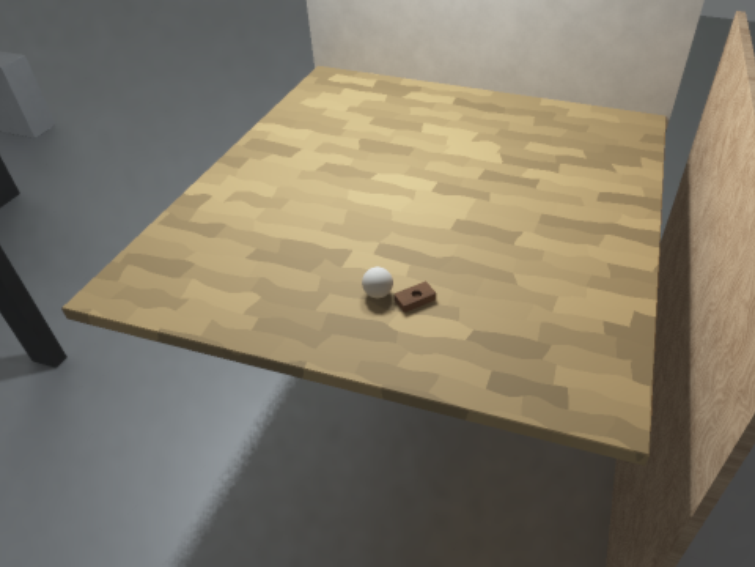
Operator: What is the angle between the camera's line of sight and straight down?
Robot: 47°
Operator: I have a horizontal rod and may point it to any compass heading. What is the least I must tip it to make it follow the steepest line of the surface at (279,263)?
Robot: 0°
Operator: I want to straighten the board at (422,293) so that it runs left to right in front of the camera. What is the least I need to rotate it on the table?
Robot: 27°
